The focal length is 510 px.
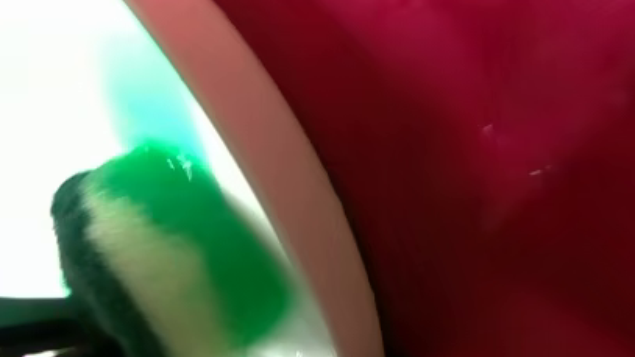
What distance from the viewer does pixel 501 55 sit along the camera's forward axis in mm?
60

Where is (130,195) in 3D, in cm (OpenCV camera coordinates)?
(-3.3, 0.3, 9.3)

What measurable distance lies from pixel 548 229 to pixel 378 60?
0.110 feet

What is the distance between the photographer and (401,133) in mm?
75

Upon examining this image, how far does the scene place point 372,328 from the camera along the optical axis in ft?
0.281

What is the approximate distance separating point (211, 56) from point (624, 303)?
0.219ft

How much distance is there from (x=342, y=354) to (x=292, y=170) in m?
0.030

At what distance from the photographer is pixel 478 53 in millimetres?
62

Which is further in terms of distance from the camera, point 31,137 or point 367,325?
point 31,137

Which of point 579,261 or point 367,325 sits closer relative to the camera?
point 579,261

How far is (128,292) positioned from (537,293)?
6.7 cm

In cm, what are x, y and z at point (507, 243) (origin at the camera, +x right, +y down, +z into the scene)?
(2.8, 0.9, 7.1)

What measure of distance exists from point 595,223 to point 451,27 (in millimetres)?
31

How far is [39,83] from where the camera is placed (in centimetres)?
13.0

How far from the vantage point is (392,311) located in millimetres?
91

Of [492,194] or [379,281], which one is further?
[379,281]

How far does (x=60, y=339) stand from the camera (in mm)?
101

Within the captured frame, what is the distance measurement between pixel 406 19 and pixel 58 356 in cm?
8.9

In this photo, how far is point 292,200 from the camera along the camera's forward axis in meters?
0.079

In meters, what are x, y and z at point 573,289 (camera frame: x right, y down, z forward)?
(0.035, 0.015, 0.066)

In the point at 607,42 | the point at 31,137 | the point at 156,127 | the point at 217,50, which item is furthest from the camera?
the point at 31,137

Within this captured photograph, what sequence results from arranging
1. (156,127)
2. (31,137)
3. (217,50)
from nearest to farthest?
1. (217,50)
2. (156,127)
3. (31,137)

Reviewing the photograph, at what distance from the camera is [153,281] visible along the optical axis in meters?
0.089
